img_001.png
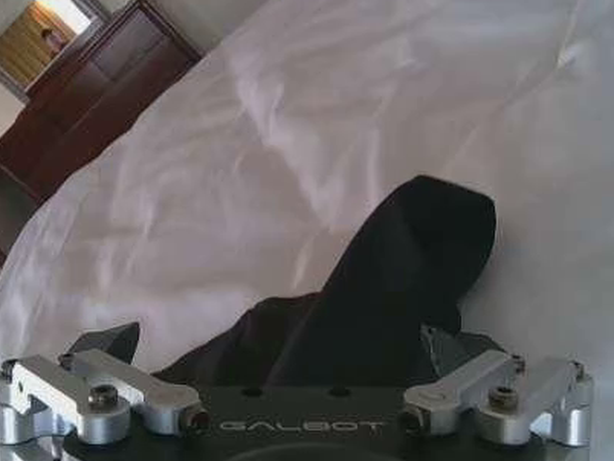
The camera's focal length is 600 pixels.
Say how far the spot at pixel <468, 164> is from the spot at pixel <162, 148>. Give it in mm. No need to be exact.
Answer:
Roughly 705 millimeters.
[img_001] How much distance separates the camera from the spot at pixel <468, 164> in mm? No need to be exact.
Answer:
Roughly 343 millimeters.
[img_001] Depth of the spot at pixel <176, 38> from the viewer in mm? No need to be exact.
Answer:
Roughly 2882 millimeters.
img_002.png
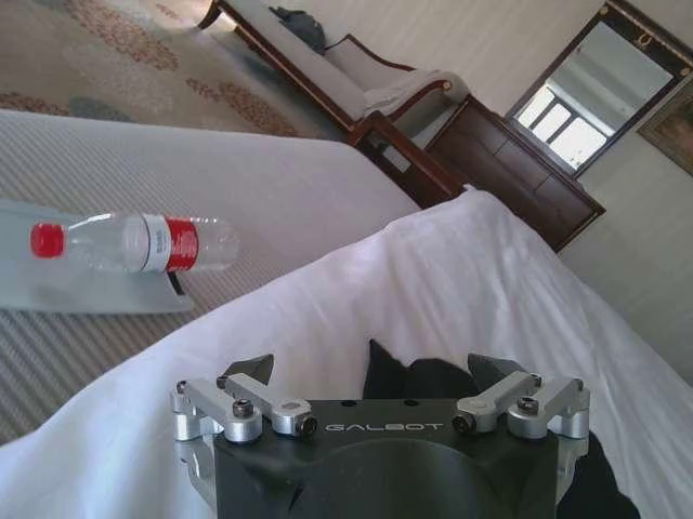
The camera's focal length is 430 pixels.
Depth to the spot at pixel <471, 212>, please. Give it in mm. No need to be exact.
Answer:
Roughly 1091 millimeters.
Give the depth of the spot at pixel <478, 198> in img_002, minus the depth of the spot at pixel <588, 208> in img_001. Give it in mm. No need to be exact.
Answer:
1090 millimeters.
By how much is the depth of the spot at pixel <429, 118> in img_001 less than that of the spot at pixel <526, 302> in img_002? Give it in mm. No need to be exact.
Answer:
346 millimeters.
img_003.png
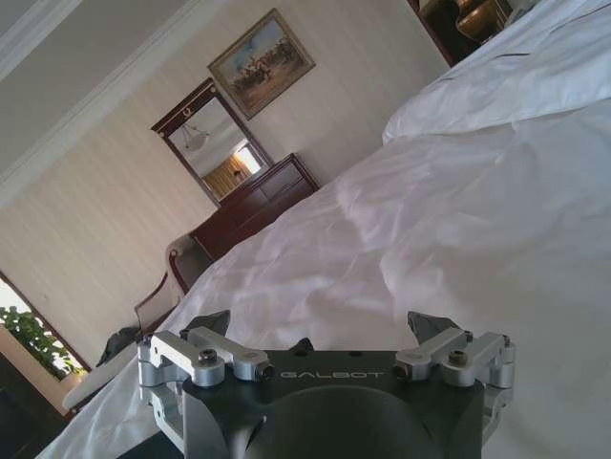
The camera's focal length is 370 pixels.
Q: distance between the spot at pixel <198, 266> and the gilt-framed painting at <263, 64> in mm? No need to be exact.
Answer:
Roughly 1944 millimeters.
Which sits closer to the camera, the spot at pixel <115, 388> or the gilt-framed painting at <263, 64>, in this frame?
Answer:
The spot at pixel <115, 388>.
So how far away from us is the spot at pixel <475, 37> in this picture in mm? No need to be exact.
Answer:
Roughly 2145 millimeters.
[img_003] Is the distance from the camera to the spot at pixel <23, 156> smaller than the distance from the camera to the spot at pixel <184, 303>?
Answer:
No.
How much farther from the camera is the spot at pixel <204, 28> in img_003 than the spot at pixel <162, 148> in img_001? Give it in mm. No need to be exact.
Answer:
2441 millimeters.
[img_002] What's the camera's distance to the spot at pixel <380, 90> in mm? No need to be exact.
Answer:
Roughly 3101 millimeters.
